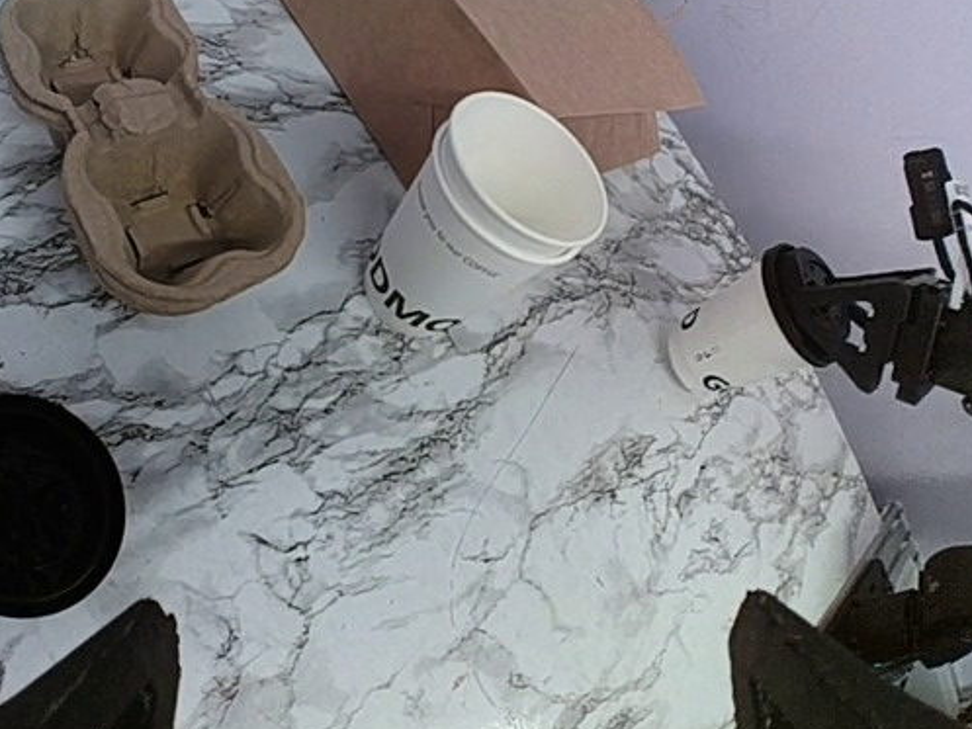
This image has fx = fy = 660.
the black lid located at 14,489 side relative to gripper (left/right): left
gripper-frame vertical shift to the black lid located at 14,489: 3.1 in down
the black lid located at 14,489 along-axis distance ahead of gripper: 4.3 in
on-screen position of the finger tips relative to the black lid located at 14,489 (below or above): below
